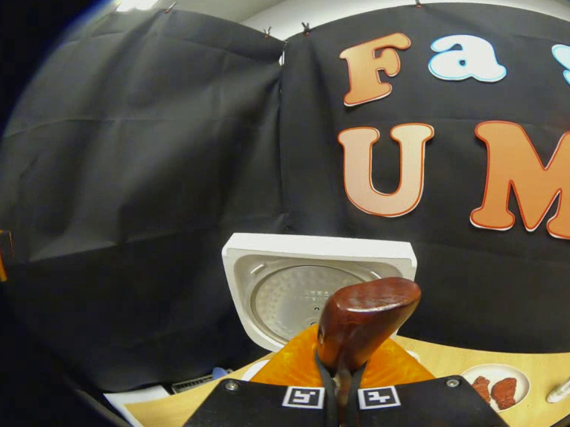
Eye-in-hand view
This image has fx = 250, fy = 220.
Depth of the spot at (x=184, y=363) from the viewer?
0.668 m
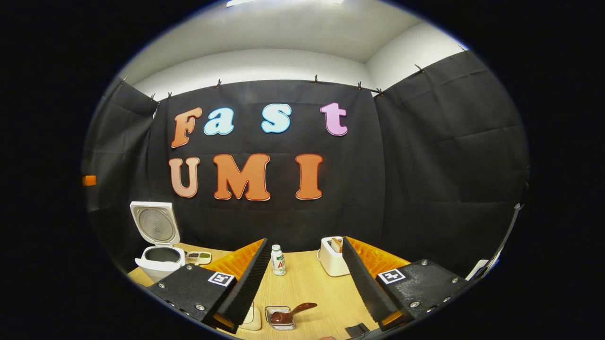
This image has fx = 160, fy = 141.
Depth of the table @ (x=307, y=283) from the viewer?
0.476 m
